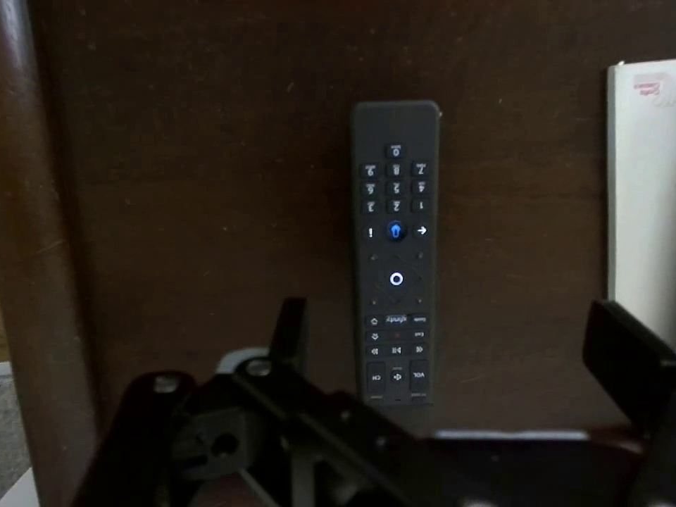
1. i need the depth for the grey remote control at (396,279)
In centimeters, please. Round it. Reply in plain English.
The depth of the grey remote control at (396,279) is 28 centimeters.
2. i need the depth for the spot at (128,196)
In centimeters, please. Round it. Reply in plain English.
The depth of the spot at (128,196) is 29 centimeters.
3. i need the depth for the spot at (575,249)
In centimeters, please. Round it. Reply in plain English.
The depth of the spot at (575,249) is 30 centimeters.
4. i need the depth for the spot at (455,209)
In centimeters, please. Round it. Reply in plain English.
The depth of the spot at (455,209) is 29 centimeters.
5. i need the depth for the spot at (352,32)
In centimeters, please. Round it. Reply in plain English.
The depth of the spot at (352,32) is 27 centimeters.
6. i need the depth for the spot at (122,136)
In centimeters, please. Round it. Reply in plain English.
The depth of the spot at (122,136) is 28 centimeters.
